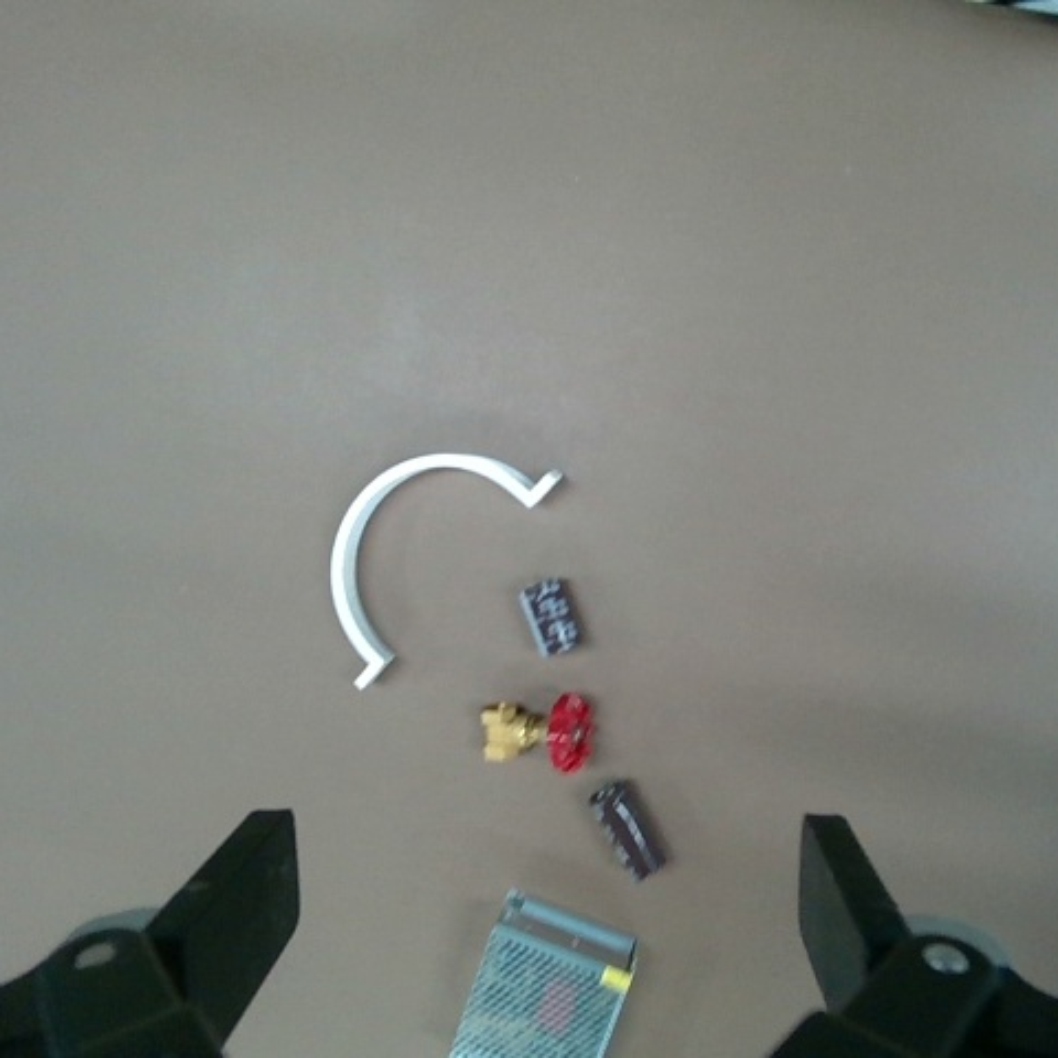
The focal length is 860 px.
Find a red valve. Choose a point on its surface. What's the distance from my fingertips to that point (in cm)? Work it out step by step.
Where the fingertips would meet: at (548, 861), depth ≈ 16.4 cm
Red valve: at (574, 717), depth ≈ 55.8 cm
Forward = object depth - fingertip depth = 55.8 - 16.4 = 39.4 cm
Right of the fingertips ≈ -0.8 cm
Down from the fingertips ≈ 5.5 cm
Straight-line distance = sqrt(forward^2 + right^2 + down^2) = sqrt(39.4^2 + (-0.8)^2 + 5.5^2) = 39.8 cm
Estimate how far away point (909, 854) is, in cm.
57.8
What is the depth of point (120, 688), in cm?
62.9
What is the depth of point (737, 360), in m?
0.566
